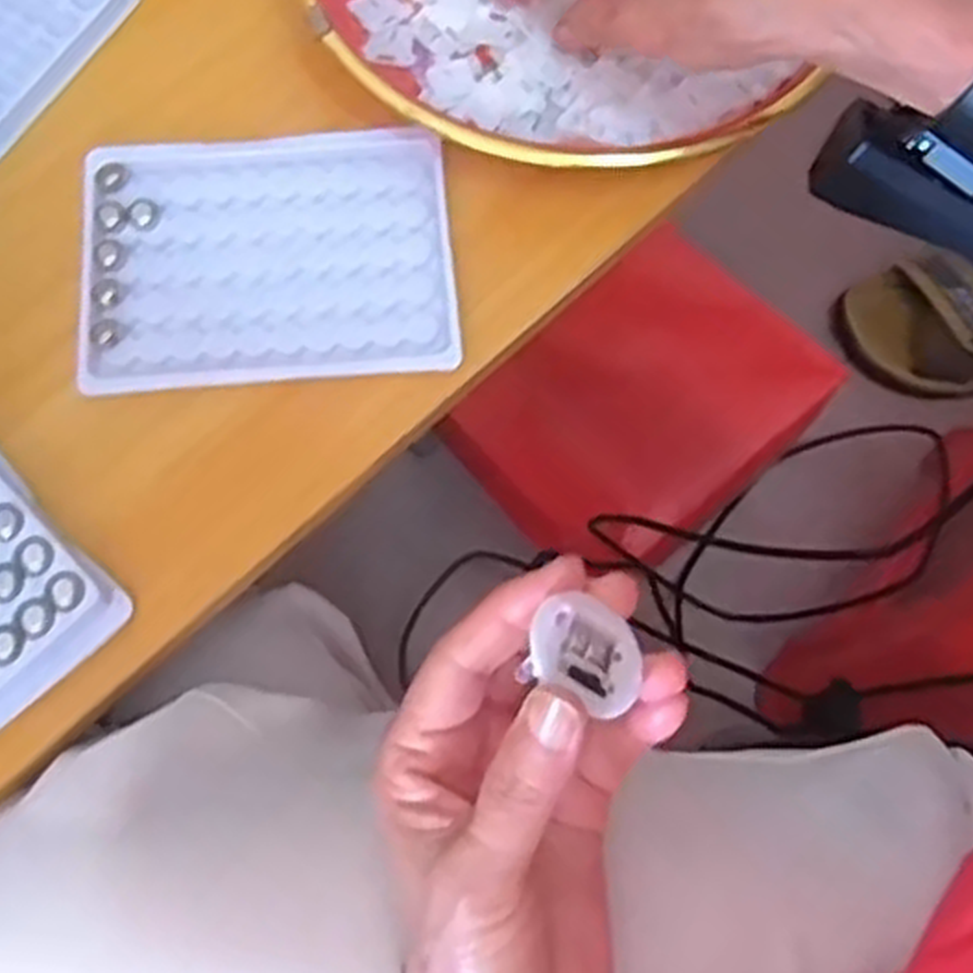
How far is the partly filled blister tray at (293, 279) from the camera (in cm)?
38.8
